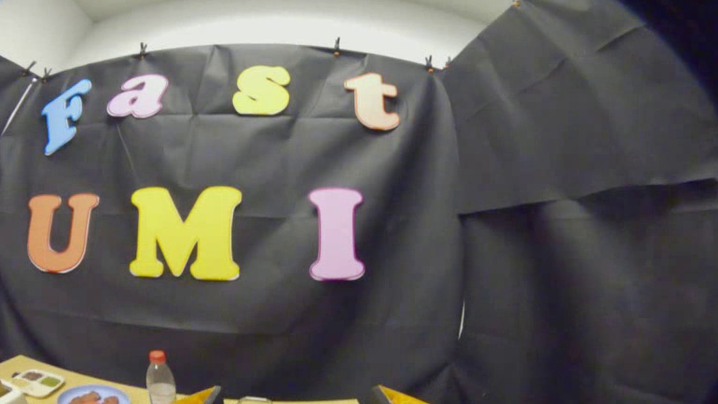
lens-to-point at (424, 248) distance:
36.2 inches
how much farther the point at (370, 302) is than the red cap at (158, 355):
18.8 inches
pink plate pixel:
Not in this picture
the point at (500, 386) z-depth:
24.2 inches
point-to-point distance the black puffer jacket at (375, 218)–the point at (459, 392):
No black puffer jacket in this image
